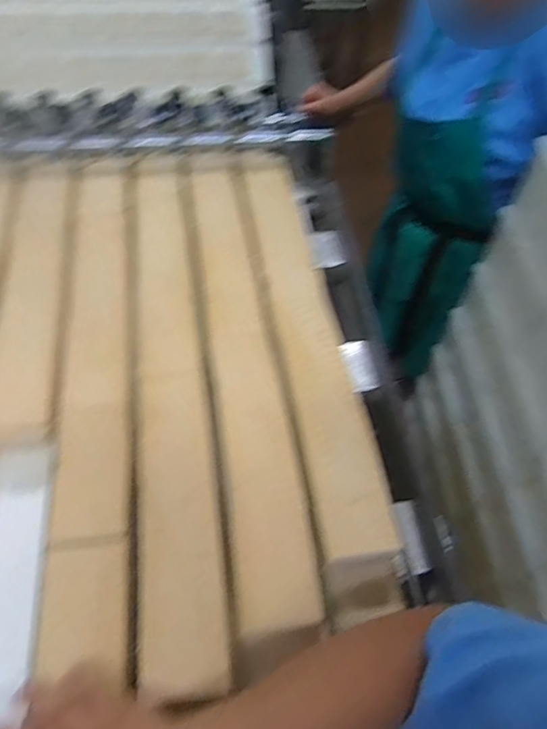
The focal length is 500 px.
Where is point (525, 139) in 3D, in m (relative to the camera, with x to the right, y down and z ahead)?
(0.431, -0.386, 0.861)

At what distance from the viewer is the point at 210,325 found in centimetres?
65.4

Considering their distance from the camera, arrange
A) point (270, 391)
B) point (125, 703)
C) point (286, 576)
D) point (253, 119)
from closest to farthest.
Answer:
1. point (125, 703)
2. point (286, 576)
3. point (270, 391)
4. point (253, 119)

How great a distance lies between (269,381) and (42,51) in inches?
43.98

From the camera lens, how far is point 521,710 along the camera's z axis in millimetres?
281

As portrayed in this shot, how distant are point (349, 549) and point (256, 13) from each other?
1.220 metres

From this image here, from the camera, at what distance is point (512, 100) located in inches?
33.30

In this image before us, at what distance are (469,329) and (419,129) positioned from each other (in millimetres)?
409

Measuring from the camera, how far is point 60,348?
62.2 centimetres

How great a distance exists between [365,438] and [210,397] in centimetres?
18.5

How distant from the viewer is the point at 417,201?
105.6 cm

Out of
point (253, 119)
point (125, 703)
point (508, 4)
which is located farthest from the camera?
point (253, 119)

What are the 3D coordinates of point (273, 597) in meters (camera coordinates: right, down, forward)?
(0.000, 0.219, 0.473)

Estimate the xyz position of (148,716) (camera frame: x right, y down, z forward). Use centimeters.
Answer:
(-10.0, 28.1, 40.1)

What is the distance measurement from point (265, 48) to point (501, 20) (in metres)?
0.576

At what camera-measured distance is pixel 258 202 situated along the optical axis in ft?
2.578

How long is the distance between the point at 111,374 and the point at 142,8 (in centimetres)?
108.5

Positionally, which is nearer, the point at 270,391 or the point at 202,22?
the point at 270,391

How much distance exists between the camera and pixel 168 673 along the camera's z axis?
425 millimetres

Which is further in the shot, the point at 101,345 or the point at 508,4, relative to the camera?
the point at 508,4

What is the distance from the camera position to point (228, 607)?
1.535 ft

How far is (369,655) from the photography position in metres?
0.458

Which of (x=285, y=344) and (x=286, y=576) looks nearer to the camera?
(x=286, y=576)
